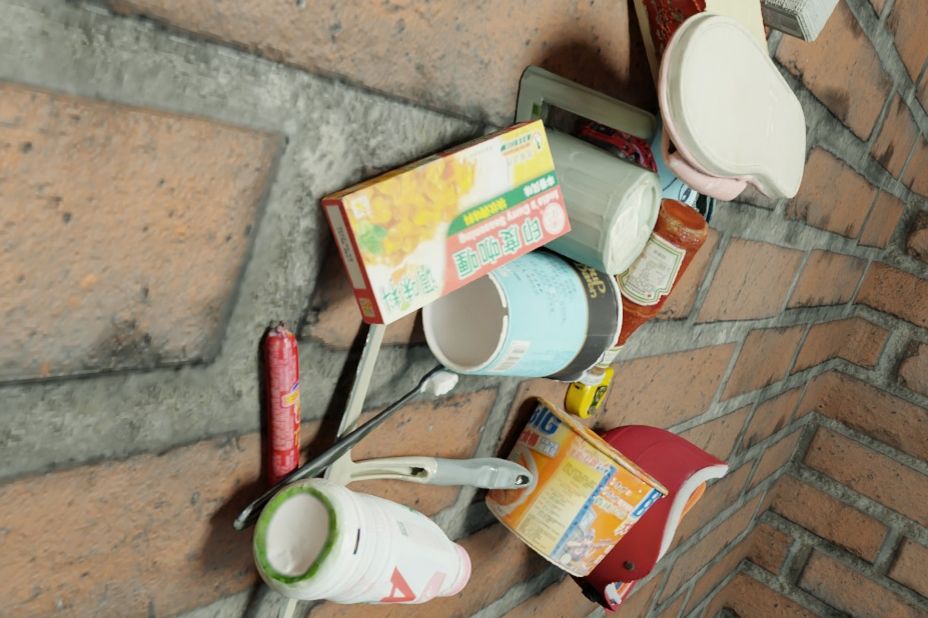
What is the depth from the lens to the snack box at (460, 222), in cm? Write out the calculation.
Edge pixels: (342, 262), (557, 178)
True size across the view ≈ 14.0 cm
Size in pixels = √((557 - 342)² + (262 - 178)²) = 231 px
Focal length ≈ 920 px
Depth = focal length · true size / size in pixels = 920 · 14.0 / 231 = 55.8 cm
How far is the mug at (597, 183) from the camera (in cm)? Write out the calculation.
Edge pixels: (530, 66), (621, 272)
True size across the view ≈ 15.8 cm
Size in pixels = √((621 - 530)² + (272 - 66)²) = 225 px
Depth = focal length · true size / size in pixels = 920 · 15.8 / 225 = 64.6 cm
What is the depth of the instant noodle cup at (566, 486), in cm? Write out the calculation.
Edge pixels: (538, 398), (665, 496)
True size across the view ≈ 15.1 cm
Size in pixels = √((665 - 538)² + (496 - 398)²) = 160 px
Depth = focal length · true size / size in pixels = 920 · 15.1 / 160 = 86.8 cm
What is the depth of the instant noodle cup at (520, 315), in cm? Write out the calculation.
Edge pixels: (422, 309), (621, 321)
True size across the view ≈ 14.4 cm
Size in pixels = √((621 - 422)² + (321 - 309)²) = 199 px
Depth = focal length · true size / size in pixels = 920 · 14.4 / 199 = 66.6 cm
